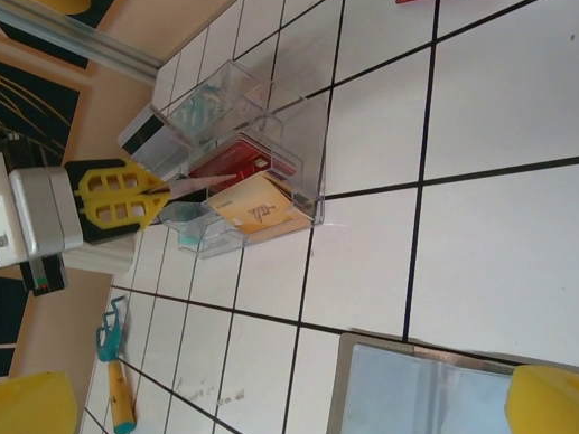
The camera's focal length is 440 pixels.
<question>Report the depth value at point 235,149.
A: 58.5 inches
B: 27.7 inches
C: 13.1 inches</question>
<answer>C</answer>
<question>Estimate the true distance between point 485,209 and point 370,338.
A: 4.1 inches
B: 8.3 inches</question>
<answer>A</answer>
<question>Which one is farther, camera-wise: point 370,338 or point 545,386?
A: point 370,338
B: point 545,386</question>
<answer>A</answer>
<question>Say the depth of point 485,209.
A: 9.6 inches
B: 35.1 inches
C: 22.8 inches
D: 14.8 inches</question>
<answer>A</answer>
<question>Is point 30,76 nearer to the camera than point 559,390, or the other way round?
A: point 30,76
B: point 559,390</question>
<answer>B</answer>
